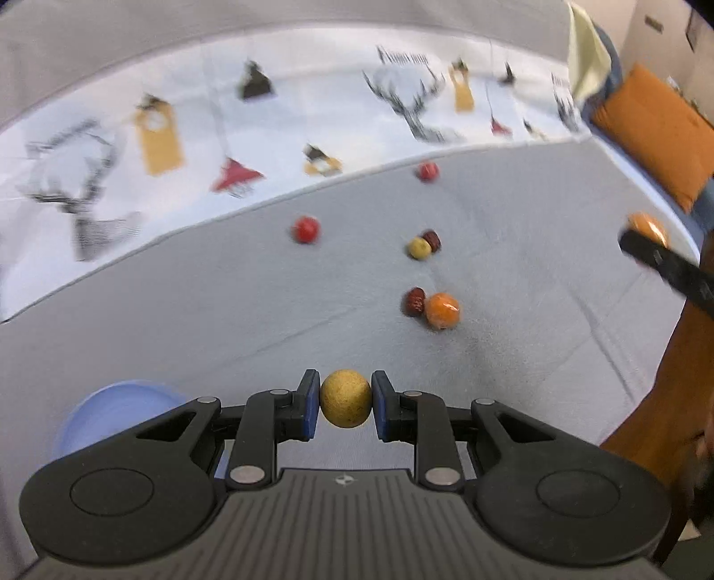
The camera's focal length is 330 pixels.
Looking through the camera, the spot at pixel <605, 194> is about 57 cm away.
Going straight from the spot at pixel <146, 68> to the spot at pixel <363, 214> covers 40 cm.
Comparing the spot at pixel <507, 446> with the spot at pixel <363, 214>, the nearer to the camera is the spot at pixel <507, 446>.
The spot at pixel <605, 194> lies at a distance from the spot at pixel <153, 67> of about 92 cm.
The spot at pixel <329, 402> and the spot at pixel <146, 68> differ in depth, and the closer of them is the spot at pixel <329, 402>.
Between the spot at pixel <159, 216> and the spot at pixel <329, 402>, the distance is 41 cm.
